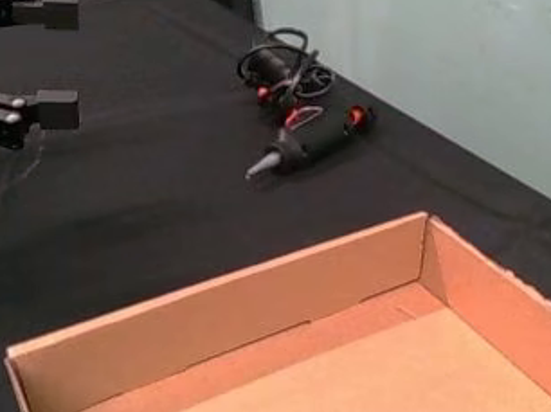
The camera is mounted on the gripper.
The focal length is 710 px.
Q: From where the camera stands, is point (80, 357) or point (314, 114) closer? Answer in JSON.
A: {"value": "point (80, 357)"}
Q: Which is closer to where the photo was taken from, point (488, 126) or point (384, 276)? Answer in JSON.
A: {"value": "point (384, 276)"}
Q: What depth does the camera see point (245, 364) at (m)? A rough figure will do. Answer in JSON.
A: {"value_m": 0.31}
Q: Measure how far point (80, 357) and point (245, 364) are from each other. Give it in m. A rough figure will do. Answer in JSON.
A: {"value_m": 0.07}
Q: Of point (445, 148) and point (206, 373), which lies nearer to the camera? Answer in JSON.
A: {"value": "point (206, 373)"}
Q: How far from point (314, 114) is point (445, 148) (m)? A rough figure will do. Answer in JSON.
A: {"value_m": 0.10}
